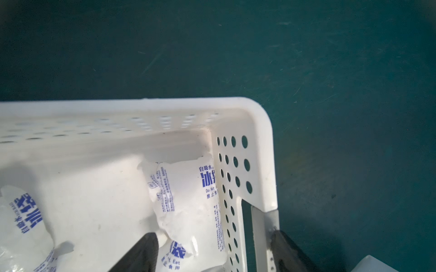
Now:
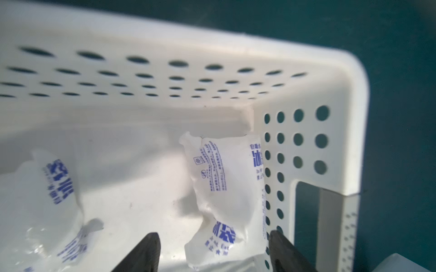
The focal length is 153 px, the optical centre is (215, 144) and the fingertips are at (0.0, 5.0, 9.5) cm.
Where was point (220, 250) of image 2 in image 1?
[172, 265]
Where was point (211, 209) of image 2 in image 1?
[165, 228]
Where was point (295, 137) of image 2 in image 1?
[234, 159]
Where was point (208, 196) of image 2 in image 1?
[161, 217]
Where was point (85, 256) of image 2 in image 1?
out of view
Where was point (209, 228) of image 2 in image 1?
[168, 244]
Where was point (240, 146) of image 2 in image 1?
[190, 169]
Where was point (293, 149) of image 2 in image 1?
[234, 170]
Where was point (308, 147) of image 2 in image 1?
[241, 169]
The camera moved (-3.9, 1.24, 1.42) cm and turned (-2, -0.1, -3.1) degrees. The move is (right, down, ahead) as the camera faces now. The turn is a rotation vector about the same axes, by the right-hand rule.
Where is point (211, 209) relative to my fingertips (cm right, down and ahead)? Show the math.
In image 1: (165, 228)
Lens distortion: small
Without the rotation = (165, 228) rotated by (2, 0.1, 3.1) degrees = (162, 218)
Parallax in x = 162 - 211 = -49 px
Pixels from centre = 162 - 215 = -53 px
Depth = (focal length * move right - pixels from centre * move ahead) / parallax = (153 * (-3.9) - (-53) * 1.42) / (-49) = (-596.7 - (-75.26)) / (-49) = -521.44 / (-49) = 10.6 cm
Right of the camera ~ -0.3 cm
Down from the camera ~ 4.2 cm
Offset = (right, down, depth) - fingertips = (-0.3, 4.2, 10.6) - (0.0, 5.0, 9.5) = (-0.3, -0.8, 1.1) cm
Between the fingers? maybe
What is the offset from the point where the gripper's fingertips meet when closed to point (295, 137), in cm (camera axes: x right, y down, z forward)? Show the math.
In image 1: (234, 159)
Lens distortion: small
Without the rotation = (234, 159) rotated by (2, 0.1, 3.1) degrees = (234, 155)
Parallax in x = 234 - 295 = -61 px
Pixels from centre = 234 - 215 = 19 px
Depth = (focal length * move right - pixels from centre * move ahead) / parallax = (153 * (-3.9) - 19 * 1.42) / (-61) = (-596.7 - 26.98) / (-61) = -623.68 / (-61) = 10.2 cm
Right of the camera = (x - centre x) * depth / focal length = (295 - 215) * 10.2 / 153 = 5.3 cm
Down from the camera = (y - centre y) * depth / focal length = (137 - 144) * 10.2 / 153 = -0.5 cm
Offset = (right, down, depth) - fingertips = (5.3, -0.5, 10.2) - (0.0, 5.0, 9.5) = (5.3, -5.5, 0.7) cm
Between the fingers? no
